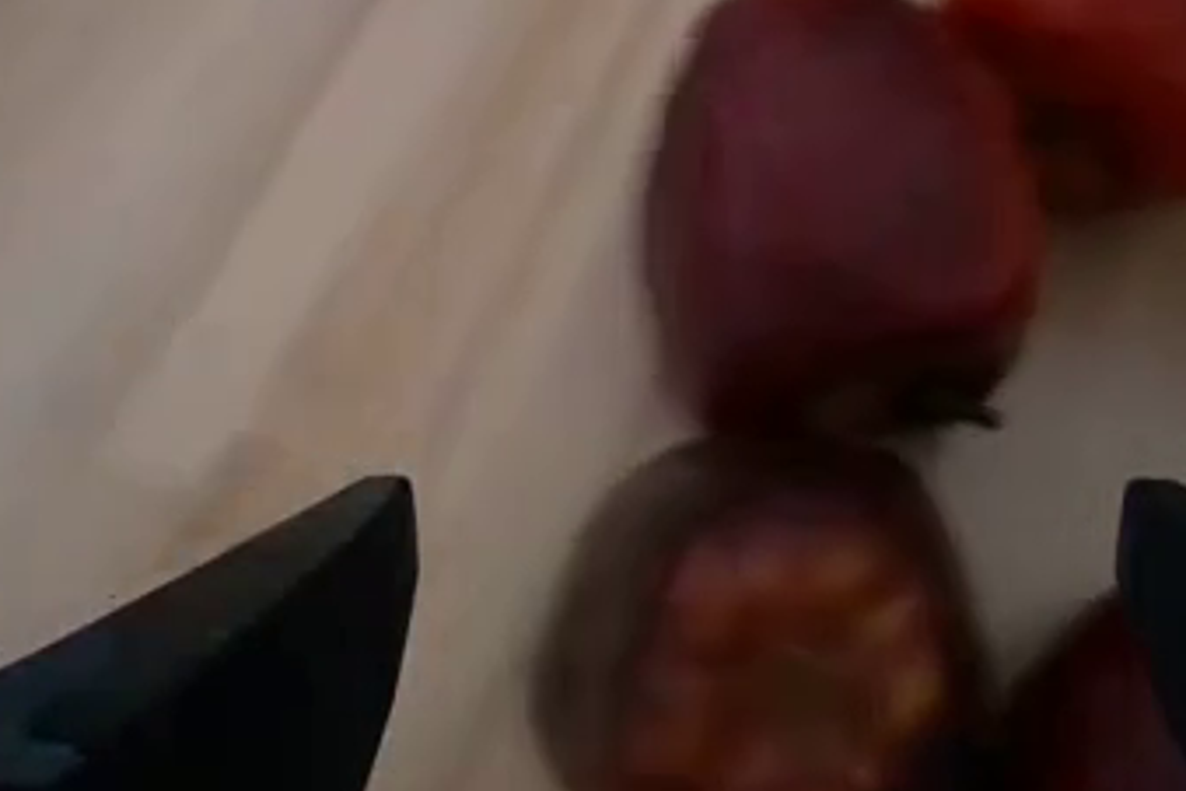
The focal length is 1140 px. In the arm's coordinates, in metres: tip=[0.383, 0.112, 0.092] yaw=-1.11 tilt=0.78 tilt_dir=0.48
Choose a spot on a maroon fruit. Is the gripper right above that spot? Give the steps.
Maroon fruit: pixel (760, 666)
Where the gripper would land: (776, 593)
Gap right in the image ≈ -0.003 m
Gap up in the image ≈ -0.008 m
Image right, in the arm's axes = (cos(yaw), sin(yaw)) = (cos(-1.11), sin(-1.11)) = (0.445, -0.896)
Image up, in the arm's axes = (-sin(yaw), cos(yaw)) = (0.896, 0.445)
Move = gap right * image right + gap up * image up = -0.003 * (0.445, -0.896) + (-0.008) * (0.896, 0.445) = (-0.009, -0.001) m
Goal = tip + move = (0.383, 0.112) + (-0.009, -0.001) = (0.374, 0.111) m
Length of the move = sqrt((-0.009)^2 + (-0.001)^2) = 0.009 m
Lined up (within 0.02 m)? 0.009 < 0.02, so yes
